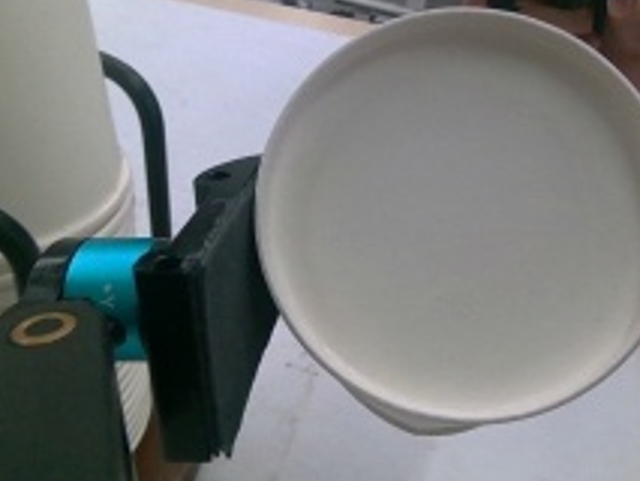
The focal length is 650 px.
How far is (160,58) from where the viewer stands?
0.529 m

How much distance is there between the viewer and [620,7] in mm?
382

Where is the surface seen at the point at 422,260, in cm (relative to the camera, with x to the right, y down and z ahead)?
(1.3, 0.2, 8.2)

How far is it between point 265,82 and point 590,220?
45.3 cm

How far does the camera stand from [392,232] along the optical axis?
0.271 ft

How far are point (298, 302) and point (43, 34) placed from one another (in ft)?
0.309

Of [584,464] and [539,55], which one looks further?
[584,464]

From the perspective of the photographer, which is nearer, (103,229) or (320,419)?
(103,229)

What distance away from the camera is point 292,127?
0.275 ft

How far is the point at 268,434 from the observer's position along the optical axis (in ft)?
0.812

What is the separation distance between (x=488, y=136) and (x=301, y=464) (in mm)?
184

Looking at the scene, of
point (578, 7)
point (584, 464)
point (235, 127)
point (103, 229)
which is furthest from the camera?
point (235, 127)

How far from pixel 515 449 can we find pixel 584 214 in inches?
7.55

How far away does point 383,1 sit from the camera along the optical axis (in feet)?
8.946

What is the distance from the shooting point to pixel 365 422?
25.4cm

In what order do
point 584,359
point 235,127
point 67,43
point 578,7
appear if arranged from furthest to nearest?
1. point 235,127
2. point 578,7
3. point 67,43
4. point 584,359

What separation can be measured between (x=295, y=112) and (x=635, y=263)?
0.047 metres

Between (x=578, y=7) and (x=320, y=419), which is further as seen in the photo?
(x=578, y=7)

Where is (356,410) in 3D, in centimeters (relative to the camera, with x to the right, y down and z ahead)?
(1.5, 6.6, 25.9)

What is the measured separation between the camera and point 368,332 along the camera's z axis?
8.2cm

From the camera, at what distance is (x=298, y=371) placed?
0.897 ft

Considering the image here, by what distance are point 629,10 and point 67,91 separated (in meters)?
0.361

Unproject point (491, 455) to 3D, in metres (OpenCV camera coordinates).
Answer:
(0.065, 0.081, 0.245)
